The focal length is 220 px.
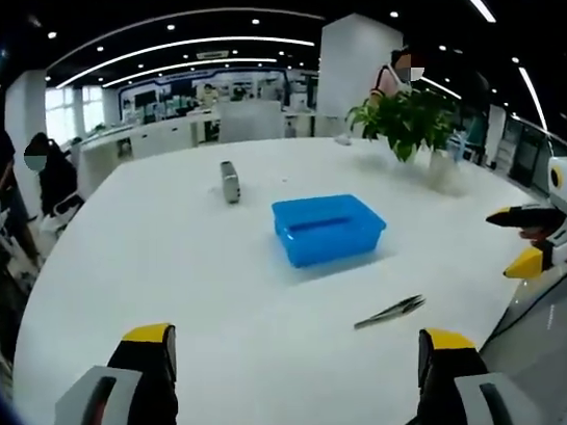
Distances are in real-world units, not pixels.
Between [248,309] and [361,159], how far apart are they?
777 millimetres

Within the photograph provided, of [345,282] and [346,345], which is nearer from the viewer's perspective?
[346,345]

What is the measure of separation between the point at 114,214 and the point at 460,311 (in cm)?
77.8

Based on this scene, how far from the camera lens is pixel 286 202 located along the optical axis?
0.395 m

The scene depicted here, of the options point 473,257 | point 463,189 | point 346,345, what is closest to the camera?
point 346,345

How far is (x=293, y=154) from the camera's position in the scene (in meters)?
0.867

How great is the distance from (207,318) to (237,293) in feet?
0.187

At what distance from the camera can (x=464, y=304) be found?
9.18 inches

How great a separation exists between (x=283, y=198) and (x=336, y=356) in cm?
38.3

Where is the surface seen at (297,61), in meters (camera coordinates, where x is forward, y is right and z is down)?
(4.404, 0.262, -3.691)

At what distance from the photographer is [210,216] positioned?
1.489 feet

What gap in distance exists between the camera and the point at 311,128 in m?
3.699

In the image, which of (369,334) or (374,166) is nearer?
(369,334)

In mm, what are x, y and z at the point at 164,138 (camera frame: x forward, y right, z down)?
(2310, -1475, -920)

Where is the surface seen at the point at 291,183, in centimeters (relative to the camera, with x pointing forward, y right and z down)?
(60.8, 2.3, -8.1)

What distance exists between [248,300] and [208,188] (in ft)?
1.275

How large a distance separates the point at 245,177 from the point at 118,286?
0.466 meters

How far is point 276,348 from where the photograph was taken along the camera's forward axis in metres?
0.213

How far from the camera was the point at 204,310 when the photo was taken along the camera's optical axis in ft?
0.839

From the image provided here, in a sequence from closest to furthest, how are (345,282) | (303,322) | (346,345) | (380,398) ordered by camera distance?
(380,398), (346,345), (303,322), (345,282)

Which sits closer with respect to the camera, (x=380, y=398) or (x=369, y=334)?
(x=380, y=398)

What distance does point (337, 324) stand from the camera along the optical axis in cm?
23.9

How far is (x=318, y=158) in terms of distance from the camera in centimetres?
83.3
